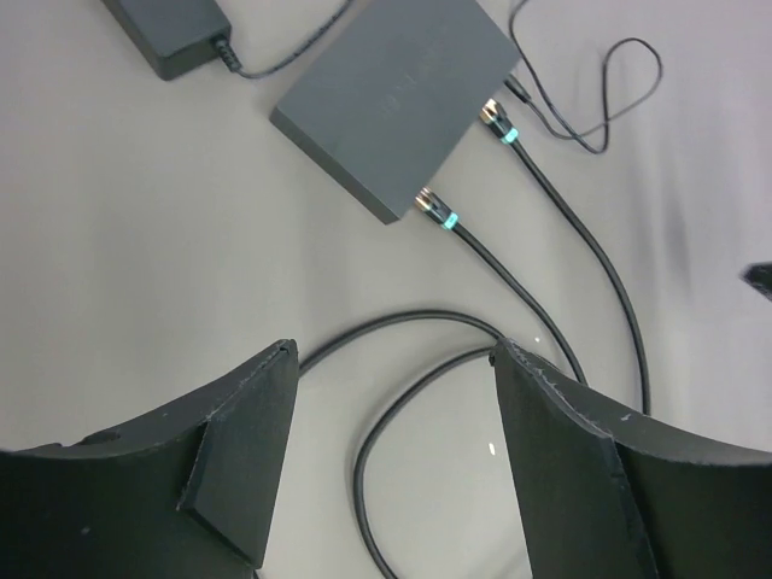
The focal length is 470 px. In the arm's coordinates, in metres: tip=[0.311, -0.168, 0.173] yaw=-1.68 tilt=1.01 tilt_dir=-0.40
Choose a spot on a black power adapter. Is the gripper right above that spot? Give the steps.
Black power adapter: at (175, 33)
Spot straight below the gripper: (293, 339)
Offset right in the picture ≈ -0.071 m
Offset up in the picture ≈ 0.162 m
Picture right, in the arm's axes = (cos(yaw), sin(yaw)) = (cos(-1.68), sin(-1.68)) = (-0.109, -0.994)
Picture up, in the arm's axes = (-sin(yaw), cos(yaw)) = (0.994, -0.109)
Move = offset right * picture right + offset up * picture up = -0.071 * (-0.109, -0.994) + 0.162 * (0.994, -0.109) = (0.169, 0.053) m
Target = tip + move = (0.311, -0.168) + (0.169, 0.053) = (0.480, -0.115) m
Distance to move = sqrt(0.169^2 + 0.053^2) = 0.177 m
Lined up (within 0.02 m)? 0.177 >= 0.02, so no
